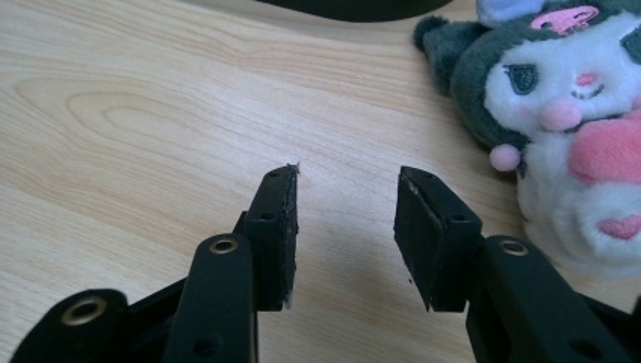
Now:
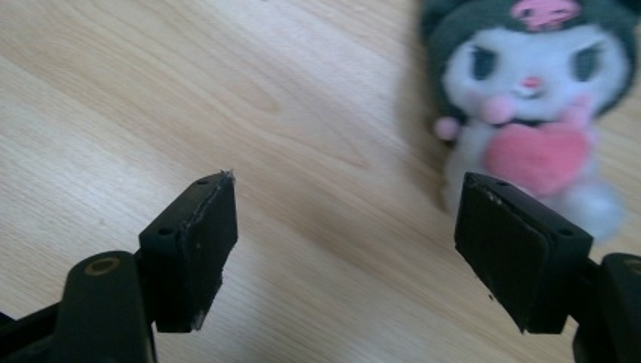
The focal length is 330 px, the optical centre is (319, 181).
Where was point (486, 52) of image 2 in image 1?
[521, 67]
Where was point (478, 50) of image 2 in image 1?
[512, 68]
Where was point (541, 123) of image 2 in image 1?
[621, 115]
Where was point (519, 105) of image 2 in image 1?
[584, 104]
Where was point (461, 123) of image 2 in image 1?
[520, 147]
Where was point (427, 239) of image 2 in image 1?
hidden
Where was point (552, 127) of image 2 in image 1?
[637, 114]
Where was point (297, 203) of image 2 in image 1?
[355, 285]
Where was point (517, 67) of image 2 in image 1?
[564, 68]
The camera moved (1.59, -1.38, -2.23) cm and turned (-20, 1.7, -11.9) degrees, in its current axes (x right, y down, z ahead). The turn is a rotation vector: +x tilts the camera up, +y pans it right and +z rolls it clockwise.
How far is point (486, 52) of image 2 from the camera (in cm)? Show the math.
Same point in image 1: (521, 67)
Lens distortion: small
With the camera's turn undone = (521, 67) rotated by (20, -1.7, 11.9) degrees = (578, -25)
Parallax in x = 578 − 486 = 92 px
Pixels from centre = 578 − 319 = 259 px
Depth = (focal length × move right − pixels from centre × move ahead) / parallax = (330 × 1.59 − 259 × (-2.23)) / 92 = (524.7 − (-577.57)) / 92 = 1102.27 / 92 = 12.0 cm
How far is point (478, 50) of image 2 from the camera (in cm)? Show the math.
Same point in image 1: (512, 68)
Lens distortion: small
With the camera's turn undone = (512, 68) rotated by (20, -1.7, 11.9) degrees = (568, -26)
Parallax in x = 568 − 478 = 90 px
Pixels from centre = 568 − 319 = 249 px
Depth = (focal length × move right − pixels from centre × move ahead) / parallax = (330 × 1.59 − 249 × (-2.23)) / 90 = (524.7 − (-555.27)) / 90 = 1079.97 / 90 = 12.0 cm
